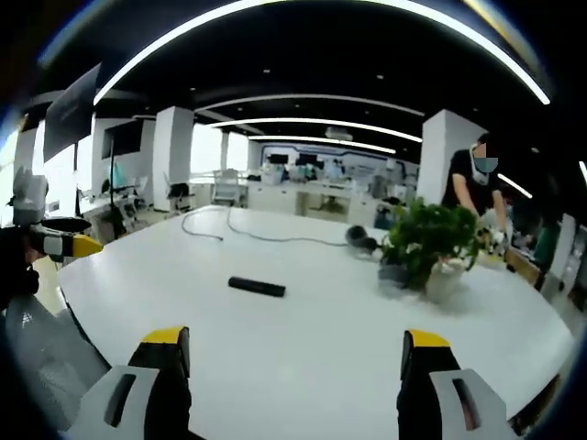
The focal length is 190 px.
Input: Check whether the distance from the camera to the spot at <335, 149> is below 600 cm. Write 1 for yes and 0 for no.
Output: 1
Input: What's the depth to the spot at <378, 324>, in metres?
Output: It's roughly 0.371 m from the lens.
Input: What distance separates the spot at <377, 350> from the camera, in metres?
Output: Its depth is about 0.301 m.
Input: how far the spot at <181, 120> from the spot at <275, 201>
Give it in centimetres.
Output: About 280.7 cm apart.
